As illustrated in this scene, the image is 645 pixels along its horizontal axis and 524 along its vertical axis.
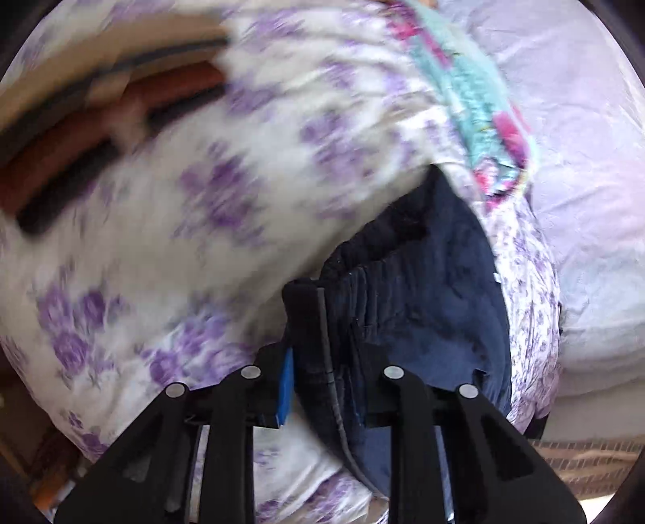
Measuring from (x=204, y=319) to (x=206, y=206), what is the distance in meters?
0.063

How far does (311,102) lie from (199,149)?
0.107 m

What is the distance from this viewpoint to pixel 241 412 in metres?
0.058

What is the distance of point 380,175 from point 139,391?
0.247 meters

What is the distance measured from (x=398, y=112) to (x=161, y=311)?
30.4 cm

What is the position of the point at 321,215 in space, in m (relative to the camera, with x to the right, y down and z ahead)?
(0.001, -0.035, 0.174)

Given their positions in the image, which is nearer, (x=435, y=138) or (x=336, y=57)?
(x=336, y=57)

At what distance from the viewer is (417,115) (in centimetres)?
27.0

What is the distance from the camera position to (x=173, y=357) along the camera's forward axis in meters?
0.108

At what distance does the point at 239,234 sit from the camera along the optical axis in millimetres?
139

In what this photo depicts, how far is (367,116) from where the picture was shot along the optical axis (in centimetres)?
21.7

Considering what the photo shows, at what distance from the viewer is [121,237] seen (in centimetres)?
9.9

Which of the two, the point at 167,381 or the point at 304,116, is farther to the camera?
the point at 304,116

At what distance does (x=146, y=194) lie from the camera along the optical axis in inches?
4.29

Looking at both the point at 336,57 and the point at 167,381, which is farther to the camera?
the point at 336,57

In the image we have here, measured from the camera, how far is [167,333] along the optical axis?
0.109m

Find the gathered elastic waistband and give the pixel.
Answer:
(363, 277)

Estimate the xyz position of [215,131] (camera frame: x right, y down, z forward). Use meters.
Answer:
(-0.068, -0.087, 0.135)
